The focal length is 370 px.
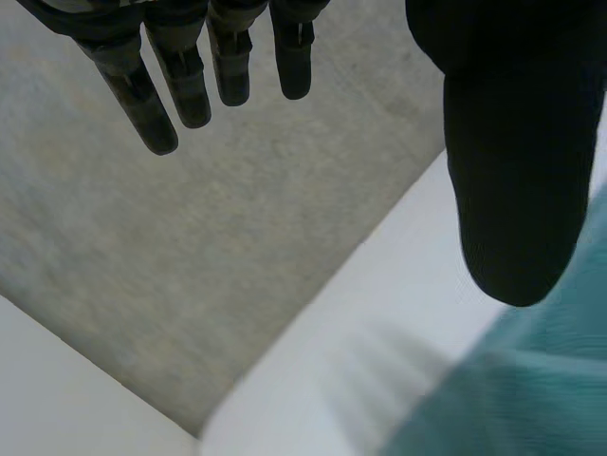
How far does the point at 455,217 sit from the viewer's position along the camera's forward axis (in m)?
0.424

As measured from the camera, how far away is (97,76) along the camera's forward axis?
1.663ft

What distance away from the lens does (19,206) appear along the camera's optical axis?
0.495 metres

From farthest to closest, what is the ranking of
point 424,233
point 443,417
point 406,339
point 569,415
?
point 424,233 > point 406,339 > point 443,417 > point 569,415

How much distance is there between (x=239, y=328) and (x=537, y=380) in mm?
434

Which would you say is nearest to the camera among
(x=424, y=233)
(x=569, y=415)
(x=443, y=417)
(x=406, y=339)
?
(x=569, y=415)

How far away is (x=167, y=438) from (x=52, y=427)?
0.164 metres

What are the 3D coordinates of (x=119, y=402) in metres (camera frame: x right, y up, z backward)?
(-0.243, -0.224, -0.483)

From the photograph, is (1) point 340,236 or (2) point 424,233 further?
(1) point 340,236

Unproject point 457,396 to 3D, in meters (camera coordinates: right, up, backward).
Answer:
(0.101, -0.110, -0.245)

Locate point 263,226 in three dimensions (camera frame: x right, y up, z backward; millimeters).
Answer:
(-63, 7, -570)

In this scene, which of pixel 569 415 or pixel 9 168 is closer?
pixel 569 415

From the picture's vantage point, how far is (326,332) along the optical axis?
1.531 ft

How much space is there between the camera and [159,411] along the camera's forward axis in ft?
1.758

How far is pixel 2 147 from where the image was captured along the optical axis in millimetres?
486

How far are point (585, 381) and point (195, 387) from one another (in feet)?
1.668

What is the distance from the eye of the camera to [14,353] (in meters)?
0.416

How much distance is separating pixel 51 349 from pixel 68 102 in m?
0.327

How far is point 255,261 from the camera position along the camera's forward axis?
571 millimetres

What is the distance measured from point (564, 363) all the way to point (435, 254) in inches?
7.85

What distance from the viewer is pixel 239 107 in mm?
552

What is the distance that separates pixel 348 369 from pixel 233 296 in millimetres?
251
